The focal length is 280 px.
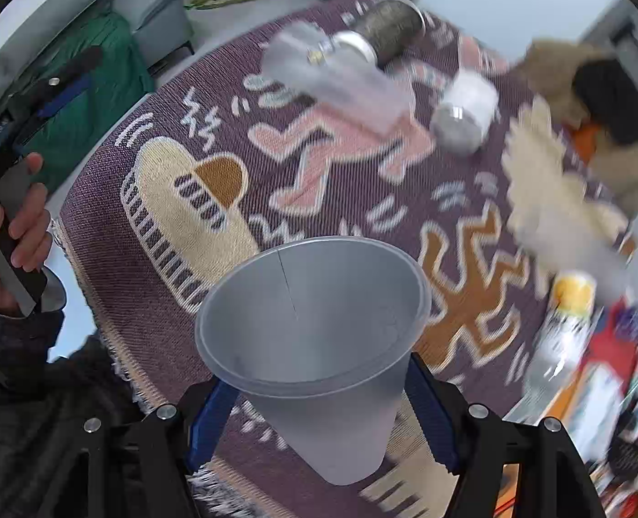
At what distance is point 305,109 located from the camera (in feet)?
0.969

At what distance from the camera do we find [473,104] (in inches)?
9.42

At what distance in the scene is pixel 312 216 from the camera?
0.272 m

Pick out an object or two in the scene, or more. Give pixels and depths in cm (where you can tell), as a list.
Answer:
- patterned rug (147, 289): 25.4 cm
- white can (467, 107): 23.8 cm
- ribbed metal tin (389, 25)

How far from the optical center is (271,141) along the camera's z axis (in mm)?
286

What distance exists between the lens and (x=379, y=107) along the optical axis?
256 millimetres

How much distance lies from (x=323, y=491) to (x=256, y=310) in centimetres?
24.9

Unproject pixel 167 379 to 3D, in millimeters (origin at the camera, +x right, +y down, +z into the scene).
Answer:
(-158, 121, 239)

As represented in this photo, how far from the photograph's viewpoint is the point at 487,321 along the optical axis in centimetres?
26.1

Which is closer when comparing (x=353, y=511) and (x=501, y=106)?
(x=353, y=511)

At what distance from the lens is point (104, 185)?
266mm

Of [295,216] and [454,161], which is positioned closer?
[295,216]

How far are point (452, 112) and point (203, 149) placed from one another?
10.80 inches

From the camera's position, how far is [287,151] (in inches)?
11.19

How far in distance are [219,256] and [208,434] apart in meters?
0.210

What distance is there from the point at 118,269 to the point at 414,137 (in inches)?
14.65

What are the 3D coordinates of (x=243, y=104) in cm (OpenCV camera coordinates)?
(-9.1, -19.0, 29.5)

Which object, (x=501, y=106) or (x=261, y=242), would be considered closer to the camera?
(x=261, y=242)
